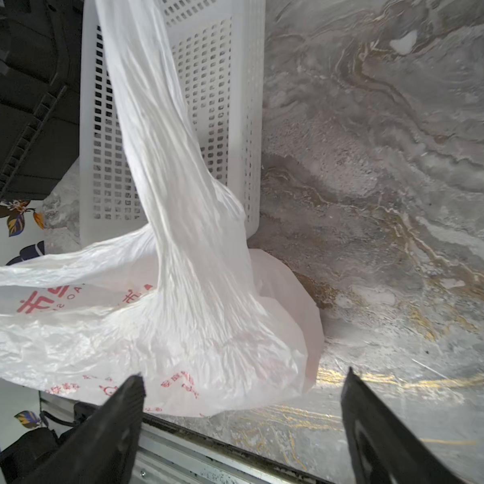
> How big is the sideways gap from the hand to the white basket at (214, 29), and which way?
44 mm left
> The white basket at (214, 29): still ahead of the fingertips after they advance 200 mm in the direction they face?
yes
